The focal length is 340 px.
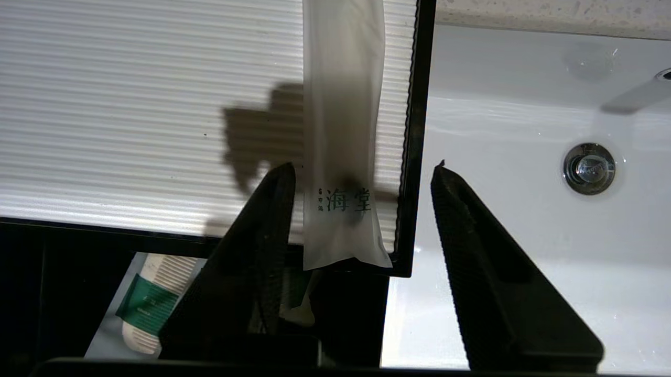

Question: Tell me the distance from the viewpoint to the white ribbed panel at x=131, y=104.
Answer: 6.3 inches

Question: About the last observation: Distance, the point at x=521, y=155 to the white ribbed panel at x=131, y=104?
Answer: 15.3 inches

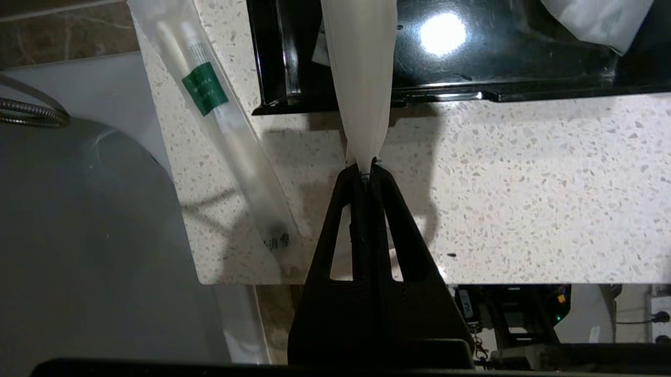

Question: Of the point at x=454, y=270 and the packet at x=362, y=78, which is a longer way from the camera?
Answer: the point at x=454, y=270

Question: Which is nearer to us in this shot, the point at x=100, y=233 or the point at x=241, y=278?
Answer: the point at x=241, y=278

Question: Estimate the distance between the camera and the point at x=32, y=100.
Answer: 20.9 inches

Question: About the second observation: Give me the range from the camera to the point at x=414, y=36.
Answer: 8.0 inches

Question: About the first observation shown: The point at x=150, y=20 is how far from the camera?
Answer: 6.5 inches

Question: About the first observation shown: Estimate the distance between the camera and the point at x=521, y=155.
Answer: 15.5 inches

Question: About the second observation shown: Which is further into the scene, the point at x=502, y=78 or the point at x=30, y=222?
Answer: the point at x=30, y=222

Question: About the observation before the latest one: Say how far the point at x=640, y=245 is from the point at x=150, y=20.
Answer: 20.3 inches

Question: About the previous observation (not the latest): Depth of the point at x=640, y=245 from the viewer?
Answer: 15.3 inches

